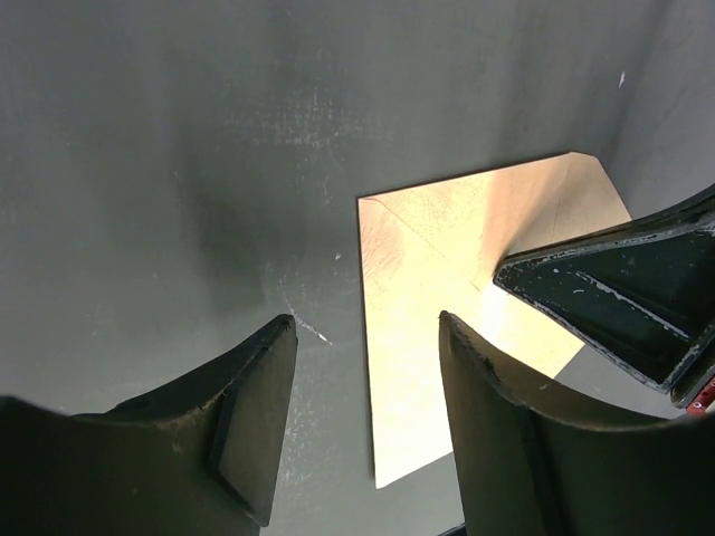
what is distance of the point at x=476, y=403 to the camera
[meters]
0.097

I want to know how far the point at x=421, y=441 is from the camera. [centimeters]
24.4

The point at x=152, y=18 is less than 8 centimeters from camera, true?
Nope

